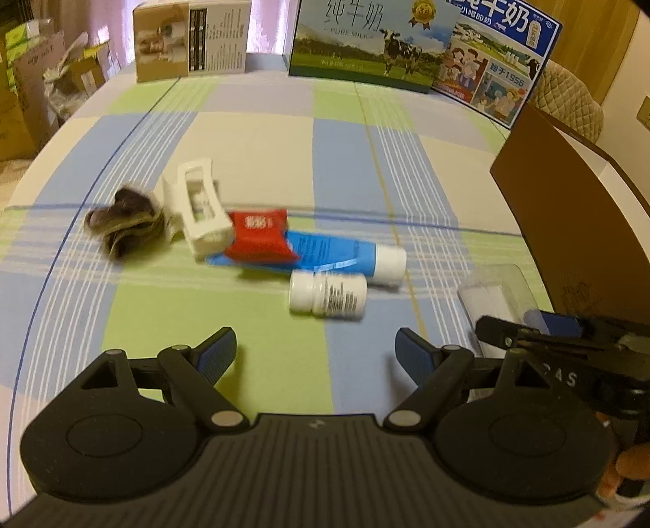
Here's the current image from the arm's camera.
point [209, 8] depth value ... 0.306 meters
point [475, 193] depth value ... 0.324 meters
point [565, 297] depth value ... 0.223 meters
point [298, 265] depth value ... 0.204 meters
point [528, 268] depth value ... 0.266 meters
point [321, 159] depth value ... 0.304 meters
